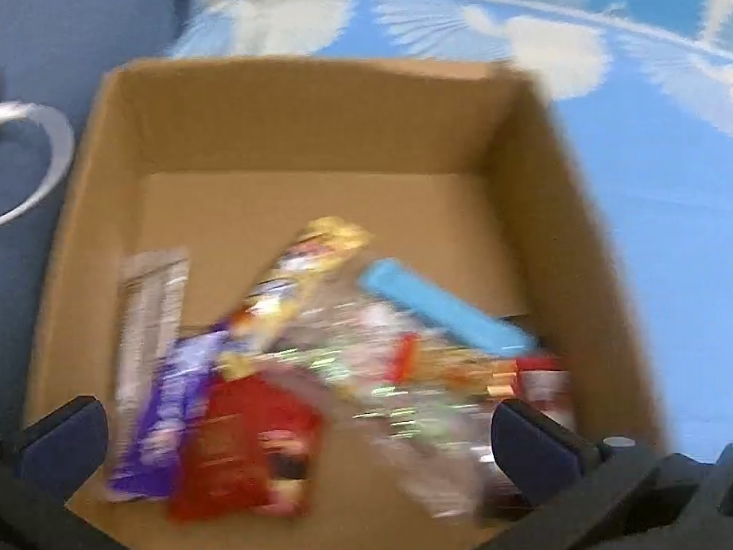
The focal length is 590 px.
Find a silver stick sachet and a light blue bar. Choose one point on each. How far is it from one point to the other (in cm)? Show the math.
Silver stick sachet: at (149, 317), depth ≈ 35.7 cm
Light blue bar: at (439, 313), depth ≈ 34.8 cm
Gap across the image ≈ 17.7 cm
Depth gap = 35.7 - 34.8 = 0.9 cm
Straight-line distance = √(gap across the image² + depth gap²) = √(17.7² + 0.9²) = 17.7 cm
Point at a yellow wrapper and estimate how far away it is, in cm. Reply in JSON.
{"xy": [312, 261], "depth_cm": 36.4}
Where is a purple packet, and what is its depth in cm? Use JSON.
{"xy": [168, 420], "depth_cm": 29.0}
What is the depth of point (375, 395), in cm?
32.8
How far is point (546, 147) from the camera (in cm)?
35.2
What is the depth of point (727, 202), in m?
0.469
